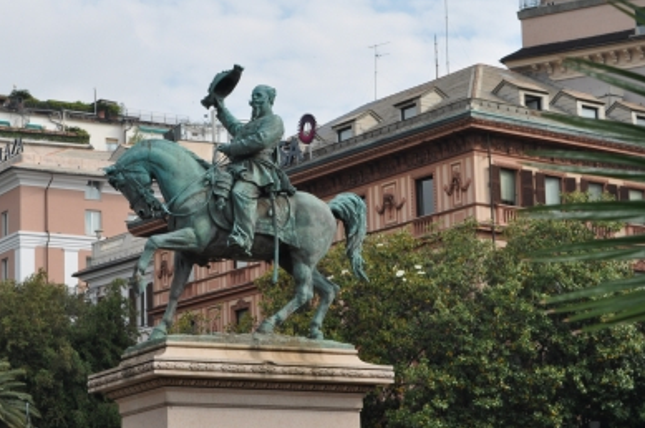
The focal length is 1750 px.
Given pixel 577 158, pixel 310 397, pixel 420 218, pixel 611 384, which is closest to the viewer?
pixel 577 158

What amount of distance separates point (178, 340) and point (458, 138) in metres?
47.3

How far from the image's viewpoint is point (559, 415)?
49619 millimetres

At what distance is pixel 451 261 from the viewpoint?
5201 cm

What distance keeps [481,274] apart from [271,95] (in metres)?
30.1

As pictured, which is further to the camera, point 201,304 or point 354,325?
point 201,304

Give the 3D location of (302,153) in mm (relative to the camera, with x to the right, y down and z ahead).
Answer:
(-854, -2594, 74956)

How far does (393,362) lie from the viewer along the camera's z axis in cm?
5041

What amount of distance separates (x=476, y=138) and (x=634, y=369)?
16068mm

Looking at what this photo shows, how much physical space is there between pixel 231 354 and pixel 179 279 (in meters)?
2.07

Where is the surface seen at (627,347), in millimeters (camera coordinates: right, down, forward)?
(8885, 3893, 51272)

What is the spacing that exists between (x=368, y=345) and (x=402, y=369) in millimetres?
1618

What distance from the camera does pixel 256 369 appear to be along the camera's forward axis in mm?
20148

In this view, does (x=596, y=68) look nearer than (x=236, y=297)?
Yes

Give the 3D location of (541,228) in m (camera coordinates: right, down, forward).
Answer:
(6.39, 0.41, 51.35)

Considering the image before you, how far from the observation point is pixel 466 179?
216 ft

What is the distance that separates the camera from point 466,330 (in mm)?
49420

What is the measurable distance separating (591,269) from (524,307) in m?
3.52

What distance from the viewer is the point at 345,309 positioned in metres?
51.9

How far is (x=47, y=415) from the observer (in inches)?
2701

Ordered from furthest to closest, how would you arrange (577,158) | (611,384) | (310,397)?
1. (611,384)
2. (310,397)
3. (577,158)

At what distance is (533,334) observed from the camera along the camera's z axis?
50534 mm

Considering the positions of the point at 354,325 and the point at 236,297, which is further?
the point at 236,297
